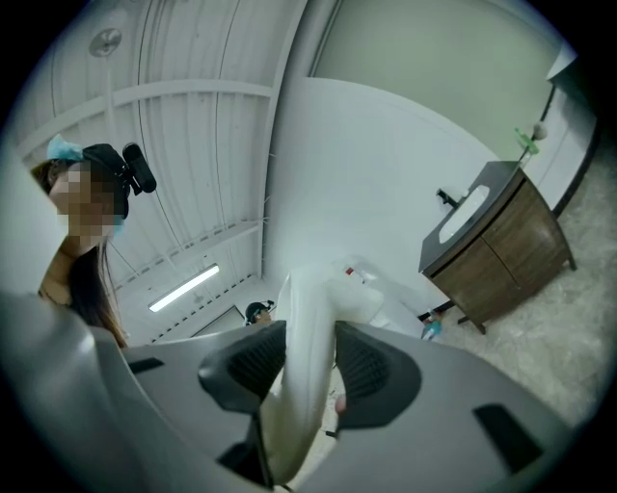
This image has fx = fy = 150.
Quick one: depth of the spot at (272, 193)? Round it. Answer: 2.00 metres.
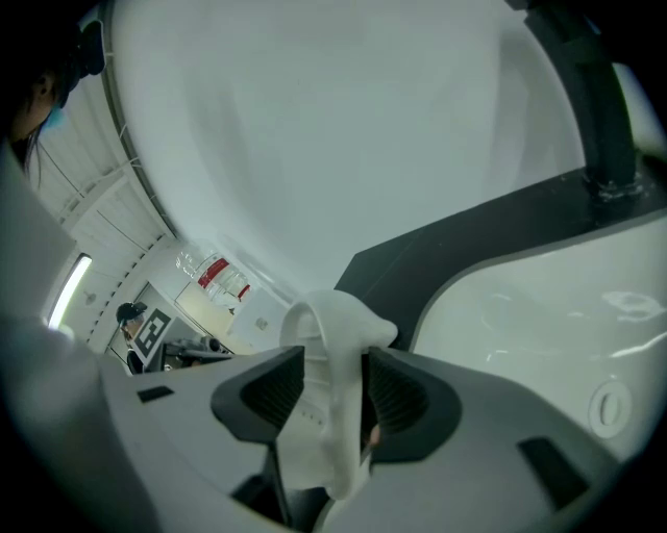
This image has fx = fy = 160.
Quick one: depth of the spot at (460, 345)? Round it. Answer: 0.09 metres.
